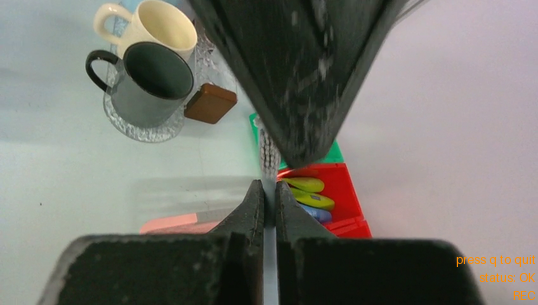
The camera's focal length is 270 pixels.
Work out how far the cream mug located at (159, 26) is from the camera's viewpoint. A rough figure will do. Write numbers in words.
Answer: sixteen inches
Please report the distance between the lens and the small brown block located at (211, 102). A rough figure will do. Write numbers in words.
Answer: seventeen inches
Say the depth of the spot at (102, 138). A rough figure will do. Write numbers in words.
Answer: fourteen inches
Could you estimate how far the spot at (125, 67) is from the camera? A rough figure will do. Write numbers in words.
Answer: thirteen inches
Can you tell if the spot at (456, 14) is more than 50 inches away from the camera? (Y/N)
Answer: N
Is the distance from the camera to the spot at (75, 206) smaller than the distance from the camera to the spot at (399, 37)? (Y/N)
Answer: Y
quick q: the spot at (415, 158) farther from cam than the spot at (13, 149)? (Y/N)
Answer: Y
